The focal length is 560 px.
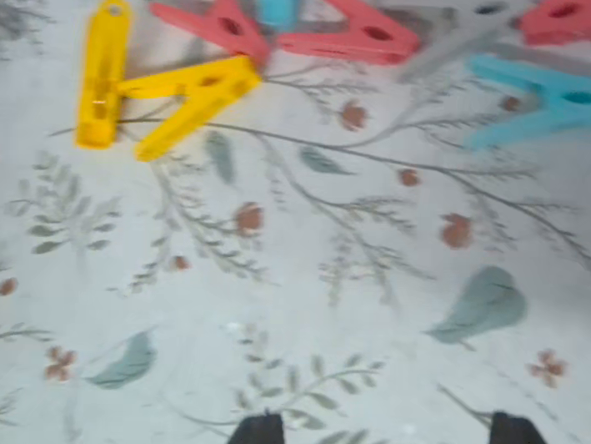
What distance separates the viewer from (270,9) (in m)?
0.216

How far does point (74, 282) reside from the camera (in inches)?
9.49

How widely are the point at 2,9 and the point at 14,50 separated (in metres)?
0.023

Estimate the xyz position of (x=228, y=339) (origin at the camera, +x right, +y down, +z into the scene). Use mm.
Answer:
(-22, 38, 216)

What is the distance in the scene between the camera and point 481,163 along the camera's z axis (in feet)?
0.629

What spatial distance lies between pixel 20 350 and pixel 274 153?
0.121m

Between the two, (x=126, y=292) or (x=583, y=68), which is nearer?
(x=583, y=68)

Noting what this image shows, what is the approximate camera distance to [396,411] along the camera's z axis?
19.3 centimetres

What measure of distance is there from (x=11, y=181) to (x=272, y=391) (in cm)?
14.1

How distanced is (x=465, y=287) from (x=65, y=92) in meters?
0.185

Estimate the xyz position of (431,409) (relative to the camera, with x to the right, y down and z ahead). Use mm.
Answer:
(46, 56, 189)

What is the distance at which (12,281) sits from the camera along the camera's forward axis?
251 mm

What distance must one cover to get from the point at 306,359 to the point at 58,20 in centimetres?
17.9

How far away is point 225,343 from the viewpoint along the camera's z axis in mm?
216

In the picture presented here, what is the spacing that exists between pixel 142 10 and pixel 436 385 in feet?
0.613

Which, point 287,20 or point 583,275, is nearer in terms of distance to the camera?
point 583,275

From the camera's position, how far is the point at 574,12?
0.585 feet

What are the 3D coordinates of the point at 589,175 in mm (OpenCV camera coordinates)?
(101, -14, 178)

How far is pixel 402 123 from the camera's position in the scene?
0.203 meters

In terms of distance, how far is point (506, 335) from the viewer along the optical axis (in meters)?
0.183
